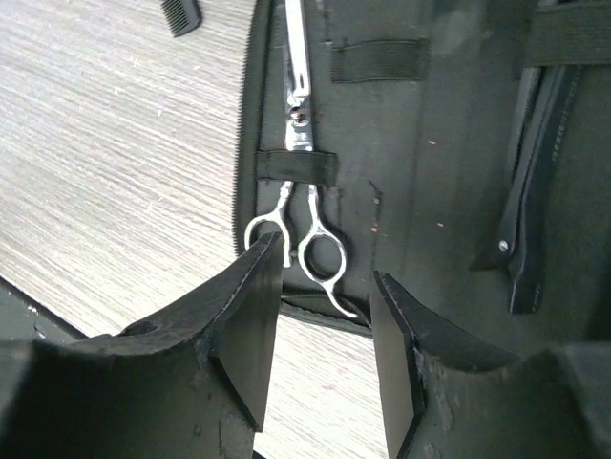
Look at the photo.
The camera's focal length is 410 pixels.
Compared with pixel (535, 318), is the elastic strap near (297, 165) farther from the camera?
yes
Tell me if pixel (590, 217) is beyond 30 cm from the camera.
no
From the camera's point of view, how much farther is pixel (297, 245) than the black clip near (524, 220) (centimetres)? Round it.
About 6 cm further away.
